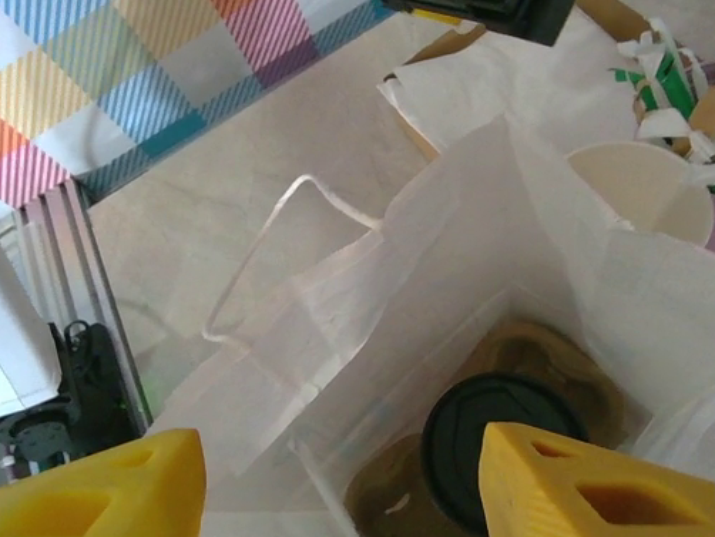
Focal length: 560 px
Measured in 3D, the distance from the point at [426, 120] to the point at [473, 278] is 22.7cm.
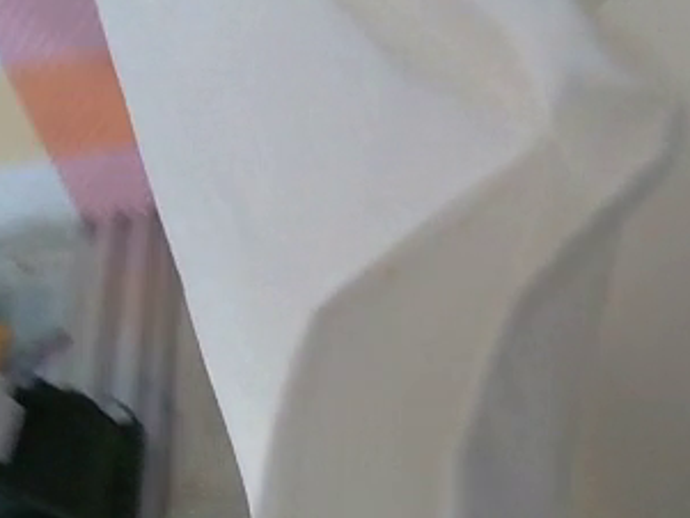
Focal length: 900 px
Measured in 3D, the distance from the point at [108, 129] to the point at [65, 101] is 4.0cm.
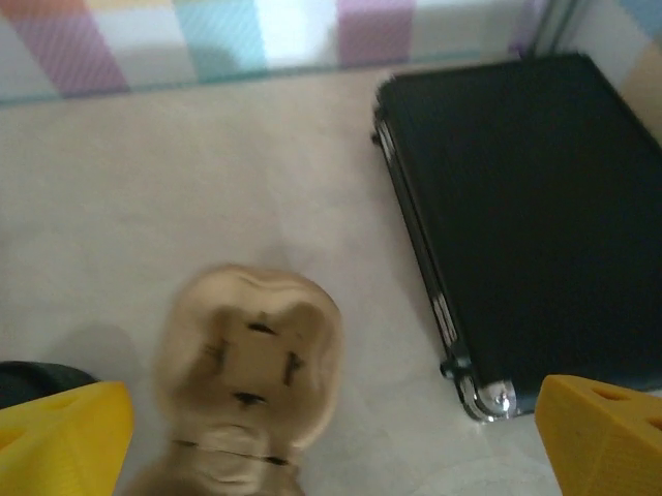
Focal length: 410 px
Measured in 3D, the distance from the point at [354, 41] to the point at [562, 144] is 27.8cm.
